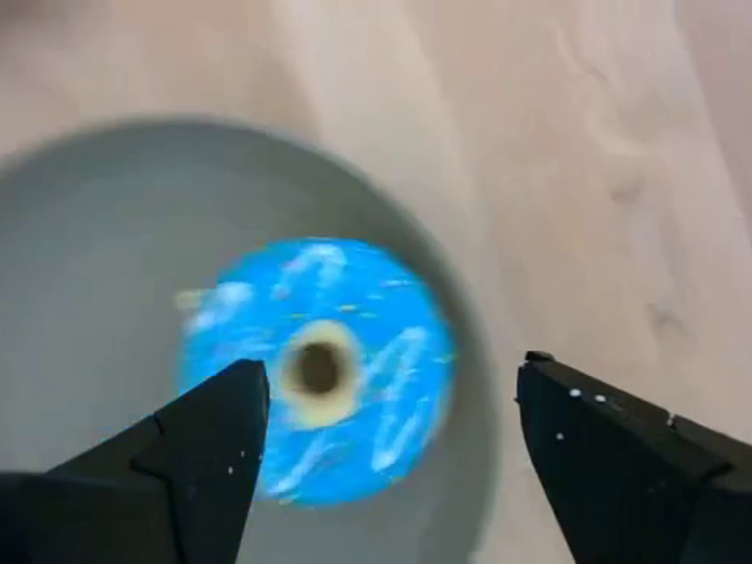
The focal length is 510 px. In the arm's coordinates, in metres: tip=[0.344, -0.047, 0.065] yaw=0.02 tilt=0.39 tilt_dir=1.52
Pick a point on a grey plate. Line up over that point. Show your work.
Grey plate: at (22, 353)
Where the gripper would land: (379, 354)
Gap right in the picture ≈ -0.113 m
Gap up in the picture ≈ -0.003 m
Picture right, in the arm's axes = (cos(yaw), sin(yaw)) = (cos(0.02), sin(0.02)) = (1.000, 0.020)
Picture up, in the arm's axes = (-sin(yaw), cos(yaw)) = (-0.020, 1.000)
Move = gap right * picture right + gap up * picture up = -0.113 * (1.000, 0.020) + (-0.003) * (-0.020, 1.000) = (-0.113, -0.005) m
New position = tip + move = (0.344, -0.047) + (-0.113, -0.005) = (0.231, -0.052) m
Distance to move = sqrt((-0.113)^2 + (-0.005)^2) = 0.113 m
Lined up already (within 0.02 m)? 0.113 >= 0.02, so no
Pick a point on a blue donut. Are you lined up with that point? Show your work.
Blue donut: at (307, 281)
Where the gripper would land: (379, 354)
Gap right in the picture ≈ -0.021 m
Gap up in the picture ≈ 0.020 m
Picture right, in the arm's axes = (cos(yaw), sin(yaw)) = (cos(0.02), sin(0.02)) = (1.000, 0.020)
Picture up, in the arm's axes = (-sin(yaw), cos(yaw)) = (-0.020, 1.000)
Move = gap right * picture right + gap up * picture up = -0.021 * (1.000, 0.020) + 0.020 * (-0.020, 1.000) = (-0.021, 0.020) m
New position = tip + move = (0.344, -0.047) + (-0.021, 0.020) = (0.323, -0.027) m
Distance to move = sqrt((-0.021)^2 + 0.020^2) = 0.029 m
Lined up (within 0.02 m)? 0.029 >= 0.02, so no
